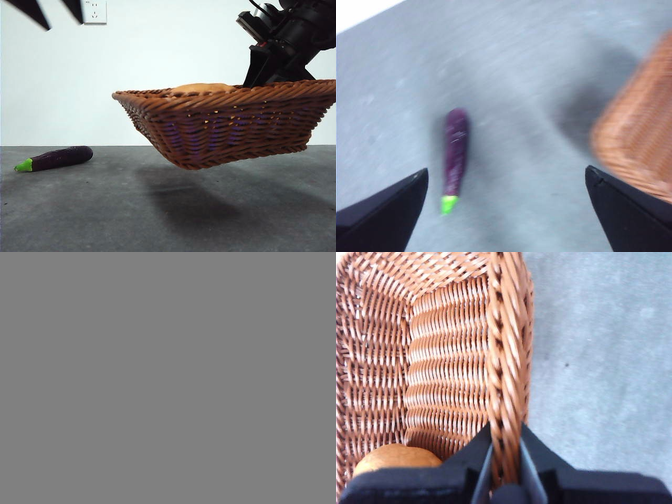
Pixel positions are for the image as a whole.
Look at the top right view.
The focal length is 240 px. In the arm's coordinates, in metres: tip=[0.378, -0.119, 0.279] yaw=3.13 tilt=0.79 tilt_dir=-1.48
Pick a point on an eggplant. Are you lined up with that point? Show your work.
Eggplant: at (455, 152)
Spot straight below the gripper: (525, 212)
Offset right in the image ≈ -0.107 m
Offset up in the image ≈ 0.090 m
Image right, in the arm's axes = (cos(yaw), sin(yaw)) = (cos(3.13), sin(3.13)) = (-1.000, 0.012)
Image up, in the arm's axes = (-sin(yaw), cos(yaw)) = (-0.012, -1.000)
Move = offset right * image right + offset up * image up = -0.107 * (-1.000, 0.012) + 0.090 * (-0.012, -1.000) = (0.106, -0.091) m
New position = tip + move = (0.378, -0.119) + (0.106, -0.091) = (0.484, -0.210) m
Distance to move = sqrt(0.106^2 + (-0.091)^2) = 0.140 m
Lined up (within 0.02 m)? 0.140 >= 0.02, so no
